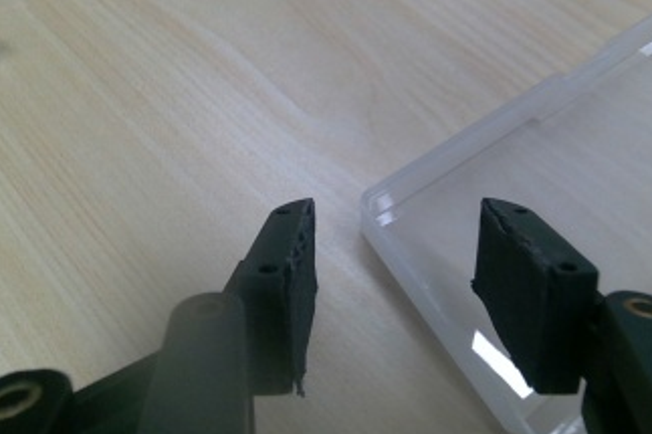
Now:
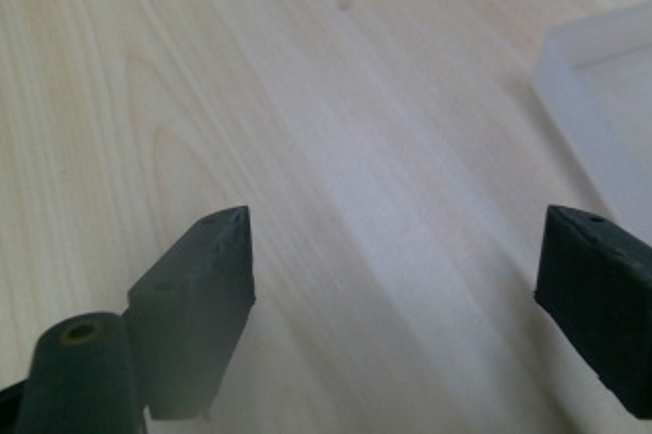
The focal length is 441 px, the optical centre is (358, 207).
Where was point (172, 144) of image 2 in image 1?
out of view
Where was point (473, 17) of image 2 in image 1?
[120, 111]
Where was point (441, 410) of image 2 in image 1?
out of view
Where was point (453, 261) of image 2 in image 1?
hidden
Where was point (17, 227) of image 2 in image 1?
out of view
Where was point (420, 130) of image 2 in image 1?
[56, 264]
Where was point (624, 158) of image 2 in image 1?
hidden
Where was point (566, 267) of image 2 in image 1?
on the gripper
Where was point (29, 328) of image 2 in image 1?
out of view
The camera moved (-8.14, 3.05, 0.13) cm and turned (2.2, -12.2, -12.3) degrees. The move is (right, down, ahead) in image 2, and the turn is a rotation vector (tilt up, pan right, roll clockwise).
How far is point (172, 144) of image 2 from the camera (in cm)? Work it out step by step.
Match in image 1: out of view, so can't triangulate
Depth ≈ 14.6 cm
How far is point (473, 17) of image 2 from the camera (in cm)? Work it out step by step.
Match in image 1: (120, 111)
Lens distortion: small
Without the rotation = (120, 111) rotated by (-2.2, 12.2, 12.3) degrees = (252, 101)
Shift in x = 252 - 473 = -221 px
Pixels from centre = 252 - 358 = -106 px
Depth = (focal length * move right - pixels from centre * move ahead) / shift = (441 * (-8.14) - (-106) * 0.13) / (-221) = (-3589.74 - (-13.78)) / (-221) = -3575.96 / (-221) = 16.2 cm
